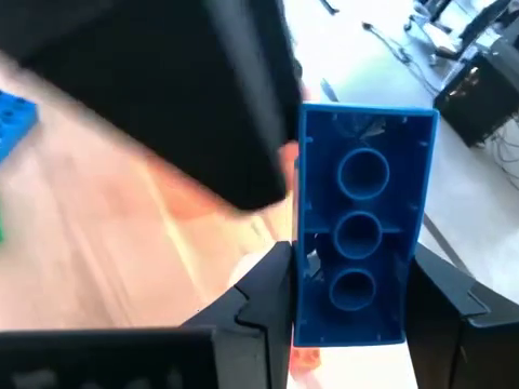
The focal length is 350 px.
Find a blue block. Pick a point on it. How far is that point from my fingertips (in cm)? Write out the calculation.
Where the fingertips would meet: pixel (344, 255), depth ~ 10.9 cm
Blue block: pixel (366, 145), depth ~ 8.5 cm
Forward = object depth - fingertip depth = 8.5 - 10.9 = -2.4 cm
Right of the fingertips ~ 0.3 cm
Down from the fingertips ~ -3.1 cm
Straight-line distance = sqrt(forward**2 + right**2 + down**2) = sqrt((-2.4)**2 + 0.3**2 + (-3.1)**2) = 3.9 cm
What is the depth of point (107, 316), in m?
0.245
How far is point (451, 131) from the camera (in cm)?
265.5
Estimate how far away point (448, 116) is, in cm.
280.0
